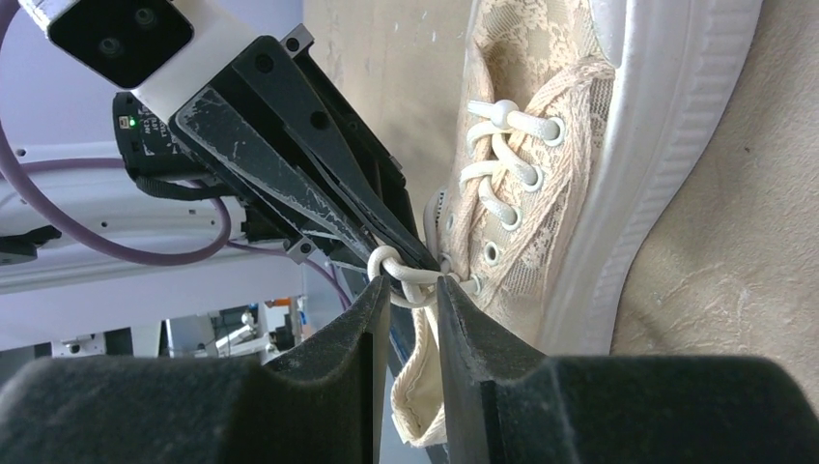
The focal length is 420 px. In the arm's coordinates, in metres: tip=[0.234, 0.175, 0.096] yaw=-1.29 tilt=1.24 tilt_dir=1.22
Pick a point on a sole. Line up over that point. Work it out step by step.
Sole: at (687, 38)
Where the gripper would land: (473, 271)
Gap right in the image ≈ 0.045 m
Gap up in the image ≈ 0.077 m
Image right, in the arm's axes = (cos(yaw), sin(yaw)) = (cos(-1.29), sin(-1.29)) = (0.277, -0.961)
Image up, in the arm's axes = (-sin(yaw), cos(yaw)) = (0.961, 0.277)
Move = gap right × image right + gap up × image up = 0.045 × (0.277, -0.961) + 0.077 × (0.961, 0.277) = (0.086, -0.022) m
Target = tip + move = (0.234, 0.175) + (0.086, -0.022) = (0.320, 0.153) m
Length of the move = √(0.086² + (-0.022)²) = 0.089 m
Lined up before moving (within 0.02 m)? 0.089 ≥ 0.02, so no
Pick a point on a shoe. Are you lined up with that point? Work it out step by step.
Shoe: at (601, 77)
Where the gripper would land: (473, 271)
Gap right in the image ≈ 0.034 m
Gap up in the image ≈ 0.066 m
Image right, in the arm's axes = (cos(yaw), sin(yaw)) = (cos(-1.29), sin(-1.29)) = (0.277, -0.961)
Image up, in the arm's axes = (-sin(yaw), cos(yaw)) = (0.961, 0.277)
Move = gap right × image right + gap up × image up = 0.034 × (0.277, -0.961) + 0.066 × (0.961, 0.277) = (0.073, -0.014) m
Target = tip + move = (0.234, 0.175) + (0.073, -0.014) = (0.307, 0.161) m
Length of the move = √(0.073² + (-0.014)²) = 0.074 m
Lined up (within 0.02 m)? 0.074 ≥ 0.02, so no
